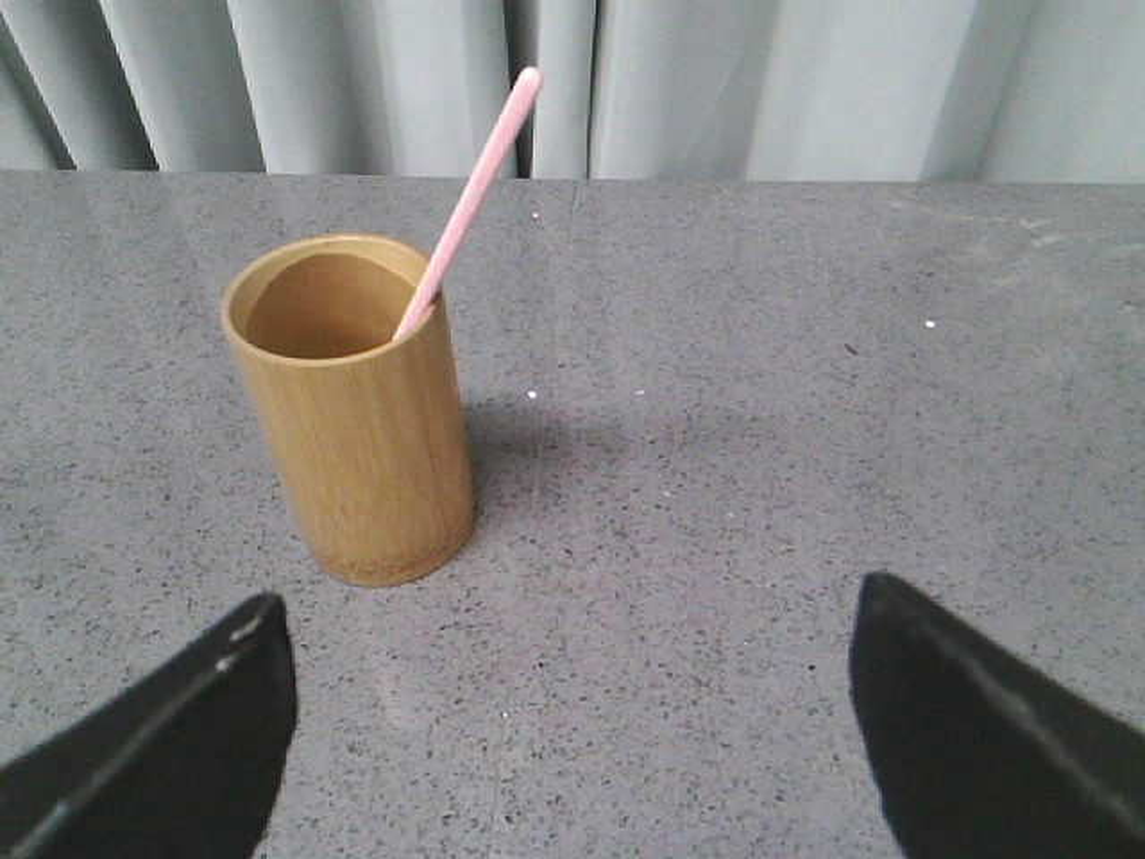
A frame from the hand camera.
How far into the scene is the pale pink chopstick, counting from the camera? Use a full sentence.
The distance between the lens and the pale pink chopstick is 25.7 cm.
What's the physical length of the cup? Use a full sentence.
Based on the photo, the length of the cup is estimated at 14.7 cm.
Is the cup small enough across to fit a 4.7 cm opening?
nope
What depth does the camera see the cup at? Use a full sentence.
Seen from the camera, the cup lies at a depth of 30.8 cm.
